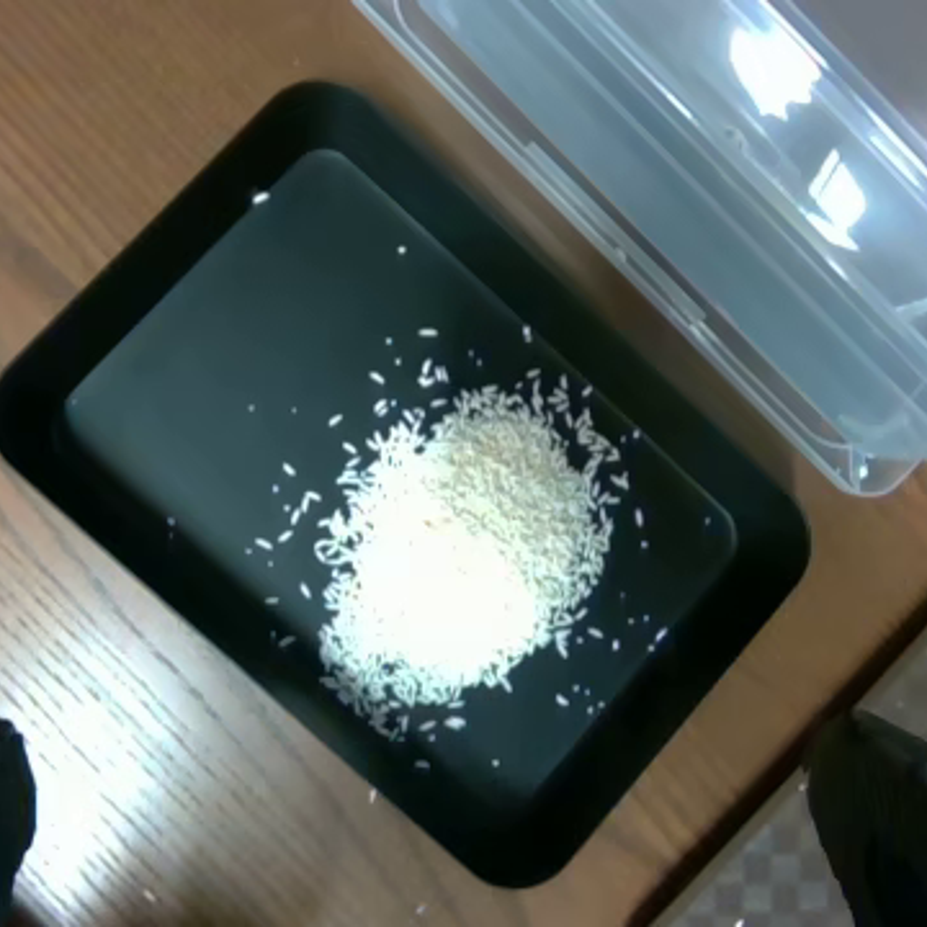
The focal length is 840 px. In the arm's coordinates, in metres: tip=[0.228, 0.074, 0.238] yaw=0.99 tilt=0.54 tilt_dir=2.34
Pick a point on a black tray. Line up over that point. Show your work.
Black tray: pixel (320, 253)
Where the gripper would land: (332, 587)
Gap right in the image ≈ -0.008 m
Gap up in the image ≈ 0.138 m
Image right, in the arm's axes = (cos(yaw), sin(yaw)) = (cos(0.99), sin(0.99)) = (0.549, 0.836)
Image up, in the arm's axes = (-sin(yaw), cos(yaw)) = (-0.836, 0.549)
Move = gap right × image right + gap up × image up = -0.008 × (0.549, 0.836) + 0.138 × (-0.836, 0.549) = (-0.120, 0.069) m
New position = tip + move = (0.228, 0.074) + (-0.120, 0.069) = (0.108, 0.143) m
Distance to move = √((-0.120)² + 0.069²) = 0.138 m
Lined up before moving (within 0.02 m)? 0.138 ≥ 0.02, so no
